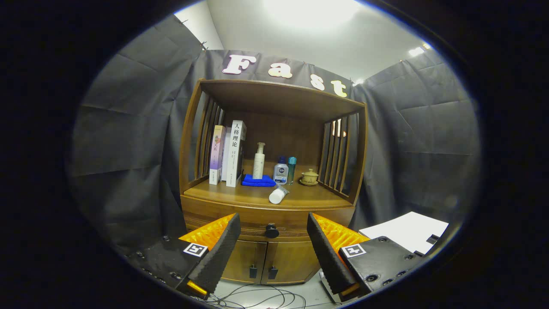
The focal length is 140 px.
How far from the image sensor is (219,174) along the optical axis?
1.610 feet

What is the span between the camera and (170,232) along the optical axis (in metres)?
0.68

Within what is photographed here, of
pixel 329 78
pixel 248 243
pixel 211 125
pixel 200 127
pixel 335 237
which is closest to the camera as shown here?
pixel 335 237

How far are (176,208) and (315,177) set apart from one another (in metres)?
0.93

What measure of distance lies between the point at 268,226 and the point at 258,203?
0.08 meters

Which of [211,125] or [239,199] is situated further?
[211,125]

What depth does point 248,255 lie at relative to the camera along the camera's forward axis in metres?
0.34

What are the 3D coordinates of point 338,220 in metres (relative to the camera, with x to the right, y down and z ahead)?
(0.194, 0.221, 0.378)

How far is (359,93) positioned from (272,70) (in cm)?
106.2

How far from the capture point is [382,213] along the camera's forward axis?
79.3 centimetres

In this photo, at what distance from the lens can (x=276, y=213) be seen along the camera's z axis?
13.82 inches

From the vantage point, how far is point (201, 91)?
1.134 feet

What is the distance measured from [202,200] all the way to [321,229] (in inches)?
13.12

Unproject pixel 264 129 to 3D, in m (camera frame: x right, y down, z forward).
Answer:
(-0.067, -0.178, 0.700)

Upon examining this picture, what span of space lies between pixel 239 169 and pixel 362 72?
7.055 feet

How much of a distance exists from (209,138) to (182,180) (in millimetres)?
241

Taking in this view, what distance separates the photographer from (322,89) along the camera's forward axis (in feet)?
3.96

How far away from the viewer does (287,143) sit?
723 millimetres

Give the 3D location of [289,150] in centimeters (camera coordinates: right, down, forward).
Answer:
(6.3, -5.8, 72.7)

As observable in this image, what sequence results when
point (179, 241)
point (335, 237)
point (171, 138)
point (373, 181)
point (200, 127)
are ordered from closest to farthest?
point (179, 241)
point (335, 237)
point (200, 127)
point (171, 138)
point (373, 181)

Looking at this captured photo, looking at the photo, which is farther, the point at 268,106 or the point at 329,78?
the point at 329,78

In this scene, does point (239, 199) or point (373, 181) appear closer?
point (239, 199)

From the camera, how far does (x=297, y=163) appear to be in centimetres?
73.6
